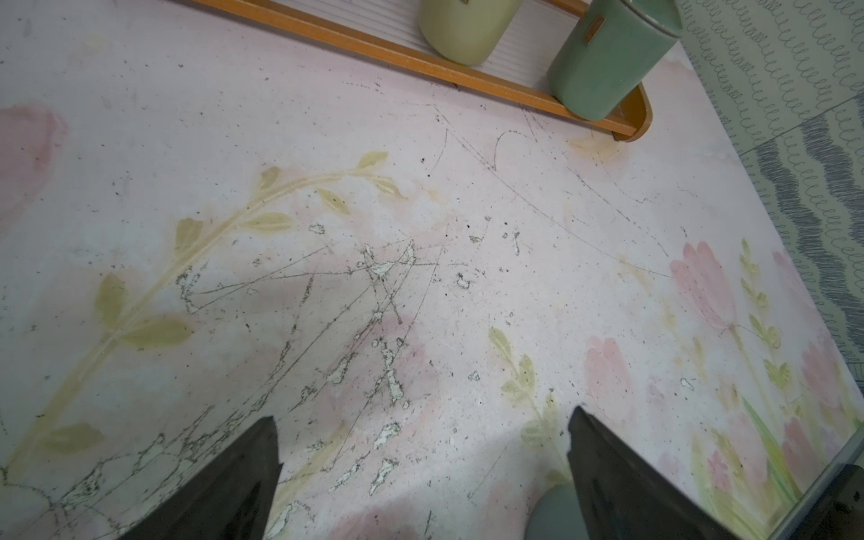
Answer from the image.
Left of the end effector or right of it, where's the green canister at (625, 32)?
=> right
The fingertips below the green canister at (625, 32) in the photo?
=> yes
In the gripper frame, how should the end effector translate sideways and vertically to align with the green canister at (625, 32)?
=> right: 16.3 centimetres and up: 13.3 centimetres
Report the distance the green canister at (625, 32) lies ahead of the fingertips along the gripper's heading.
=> around 23.7 centimetres
